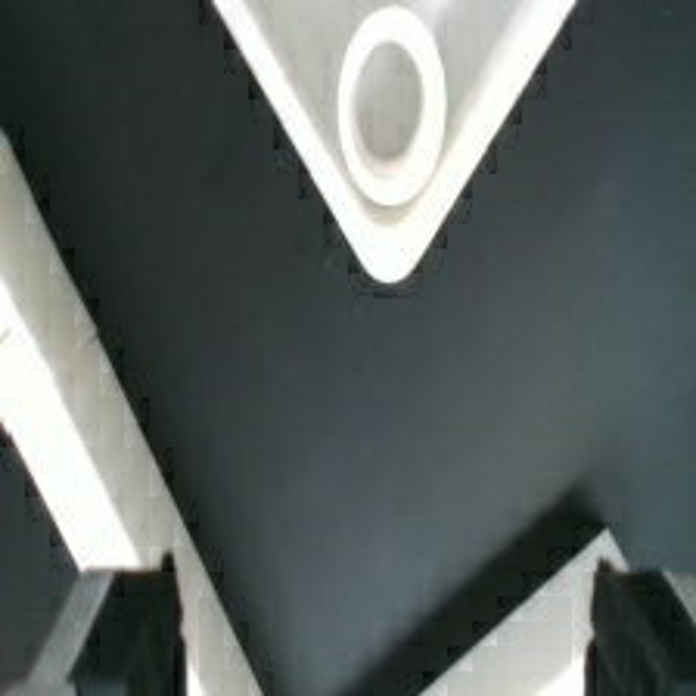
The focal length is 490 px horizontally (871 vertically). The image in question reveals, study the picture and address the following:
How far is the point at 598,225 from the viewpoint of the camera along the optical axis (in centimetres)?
18.4

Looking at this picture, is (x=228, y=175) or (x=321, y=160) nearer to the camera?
(x=321, y=160)

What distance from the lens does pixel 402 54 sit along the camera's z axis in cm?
17.2

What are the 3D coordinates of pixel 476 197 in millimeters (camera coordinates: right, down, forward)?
(46, -30, 182)

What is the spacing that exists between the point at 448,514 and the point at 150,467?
0.395 feet

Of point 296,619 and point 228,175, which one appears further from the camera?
point 296,619

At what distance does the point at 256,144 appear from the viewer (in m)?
0.18

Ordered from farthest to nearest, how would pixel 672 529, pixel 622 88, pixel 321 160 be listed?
pixel 672 529
pixel 622 88
pixel 321 160

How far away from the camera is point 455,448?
199 mm

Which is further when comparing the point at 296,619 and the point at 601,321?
the point at 296,619

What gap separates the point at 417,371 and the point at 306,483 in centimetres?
5.3

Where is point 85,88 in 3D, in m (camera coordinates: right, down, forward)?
(-0.095, -0.051, 0.176)

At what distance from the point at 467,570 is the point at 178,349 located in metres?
0.13

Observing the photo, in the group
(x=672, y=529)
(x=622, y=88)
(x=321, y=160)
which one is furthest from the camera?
(x=672, y=529)

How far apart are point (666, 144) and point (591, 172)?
2.7 centimetres

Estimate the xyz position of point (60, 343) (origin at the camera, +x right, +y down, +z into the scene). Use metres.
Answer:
(-0.101, 0.000, 0.171)

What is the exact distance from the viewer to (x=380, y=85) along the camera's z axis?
0.17m

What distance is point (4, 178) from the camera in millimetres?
172

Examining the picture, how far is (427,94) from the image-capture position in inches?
5.98

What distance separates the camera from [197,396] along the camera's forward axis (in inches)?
7.71

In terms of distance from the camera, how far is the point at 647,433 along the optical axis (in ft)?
0.65

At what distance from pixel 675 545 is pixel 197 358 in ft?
0.67
